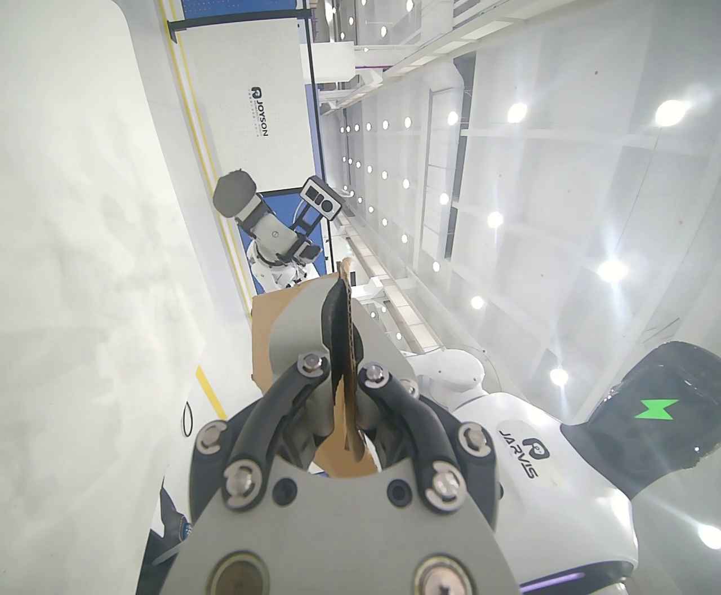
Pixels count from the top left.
Prompt: Estimate the real-world distance between the table seen at (85, 225) and pixel (543, 190). No need to be exact. Reply in plain English.
Response: Around 4.8 meters, point to point.

Prompt: Estimate, in the real 3D scene, the distance from pixel (378, 24) to pixel (237, 379). No need to be exact. Reply in plain English.
Response: It comes to 7.0 meters.

Prompt: whether pixel (620, 349) is farther from the viewer than the table seen at (85, 225)
Response: yes

Prompt: Quick check: how far is pixel (561, 34) from pixel (626, 252)? No need to be exact. Reply in plain English.
Response: Close to 2.8 meters.

